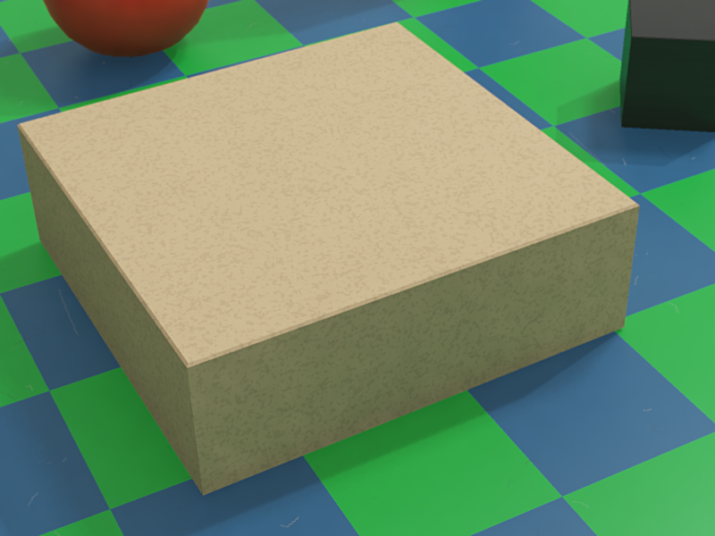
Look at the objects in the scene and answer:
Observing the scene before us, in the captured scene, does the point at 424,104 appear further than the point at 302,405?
Yes

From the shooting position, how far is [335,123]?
46.8 centimetres

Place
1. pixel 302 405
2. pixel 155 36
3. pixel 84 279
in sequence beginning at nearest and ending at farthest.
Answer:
pixel 302 405 < pixel 84 279 < pixel 155 36

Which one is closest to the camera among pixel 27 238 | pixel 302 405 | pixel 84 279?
pixel 302 405

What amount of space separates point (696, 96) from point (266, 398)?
25.4cm

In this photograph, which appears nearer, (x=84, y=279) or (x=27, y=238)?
(x=84, y=279)

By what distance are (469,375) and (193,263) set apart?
9.5cm

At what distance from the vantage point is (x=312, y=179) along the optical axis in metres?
0.44

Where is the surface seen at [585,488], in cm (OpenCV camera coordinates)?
(6.7, 6.5, 39.6)

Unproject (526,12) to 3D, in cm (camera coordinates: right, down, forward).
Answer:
(8.2, -12.4, 65.1)

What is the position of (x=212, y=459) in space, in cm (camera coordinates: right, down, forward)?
(-4.2, 5.6, 38.9)

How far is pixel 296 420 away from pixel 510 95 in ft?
0.78

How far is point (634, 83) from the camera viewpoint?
548 mm

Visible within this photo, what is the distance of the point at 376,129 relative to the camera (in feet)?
1.52

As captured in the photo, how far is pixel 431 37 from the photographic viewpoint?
63.1 centimetres

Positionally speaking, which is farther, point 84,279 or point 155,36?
point 155,36

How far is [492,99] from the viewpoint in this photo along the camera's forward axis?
0.48 m

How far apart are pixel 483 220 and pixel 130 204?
112 millimetres

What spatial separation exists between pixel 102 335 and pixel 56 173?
0.06m

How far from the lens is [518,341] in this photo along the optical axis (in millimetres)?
430

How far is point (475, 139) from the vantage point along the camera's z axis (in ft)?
1.50

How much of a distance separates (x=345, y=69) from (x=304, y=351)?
0.15 m

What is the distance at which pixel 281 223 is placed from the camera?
419 mm
